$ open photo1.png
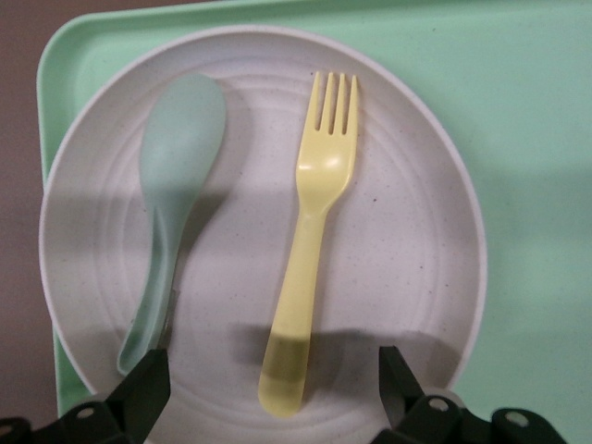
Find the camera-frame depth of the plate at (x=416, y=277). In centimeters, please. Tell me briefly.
Somewhere near 15.9 centimetres.
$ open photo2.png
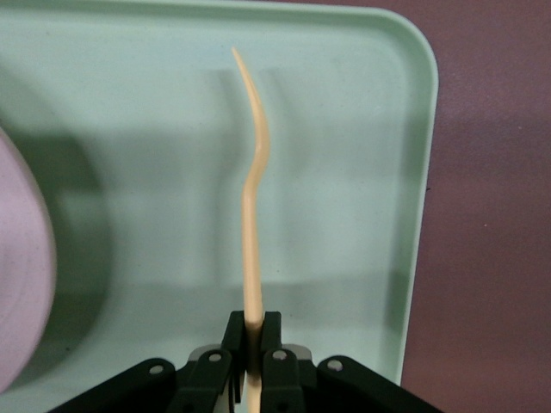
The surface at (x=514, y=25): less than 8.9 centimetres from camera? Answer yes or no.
No.
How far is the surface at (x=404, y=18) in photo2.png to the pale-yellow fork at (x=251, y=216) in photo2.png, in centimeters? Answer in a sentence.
It comes to 11.3 centimetres.
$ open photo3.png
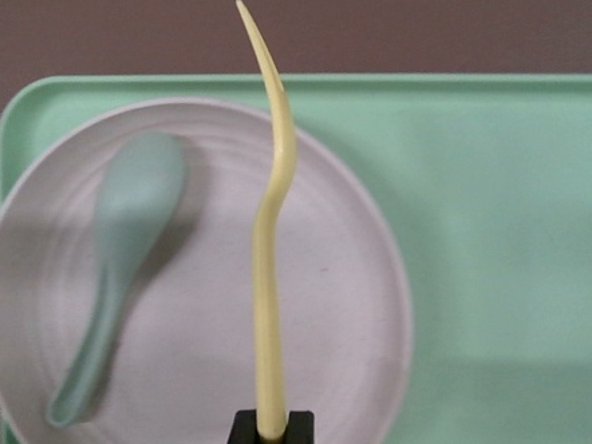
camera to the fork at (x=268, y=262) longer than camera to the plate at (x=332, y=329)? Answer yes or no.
No.
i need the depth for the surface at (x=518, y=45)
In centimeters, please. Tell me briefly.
22.7 centimetres or so.
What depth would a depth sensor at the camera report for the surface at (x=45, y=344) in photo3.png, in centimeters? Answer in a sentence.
That's 24.6 centimetres.
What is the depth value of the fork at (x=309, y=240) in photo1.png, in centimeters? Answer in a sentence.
I'd estimate 15.8 centimetres.
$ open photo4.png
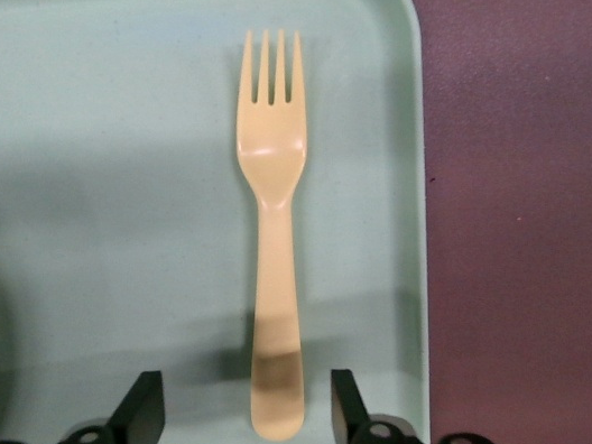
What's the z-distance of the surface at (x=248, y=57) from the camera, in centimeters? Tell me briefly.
15.0 centimetres or so.
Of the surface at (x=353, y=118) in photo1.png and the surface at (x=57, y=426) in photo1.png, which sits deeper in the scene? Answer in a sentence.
That's the surface at (x=353, y=118) in photo1.png.
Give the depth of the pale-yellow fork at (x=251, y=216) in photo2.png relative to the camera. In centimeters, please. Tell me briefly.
About 15.2 centimetres.
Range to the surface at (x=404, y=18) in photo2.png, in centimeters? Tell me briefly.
Depth: 14.9 centimetres.
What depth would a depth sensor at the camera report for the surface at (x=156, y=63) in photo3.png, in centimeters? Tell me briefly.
25.4 centimetres, roughly.
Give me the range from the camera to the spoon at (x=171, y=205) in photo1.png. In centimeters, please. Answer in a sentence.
The spoon at (x=171, y=205) in photo1.png sits about 15.6 centimetres away.
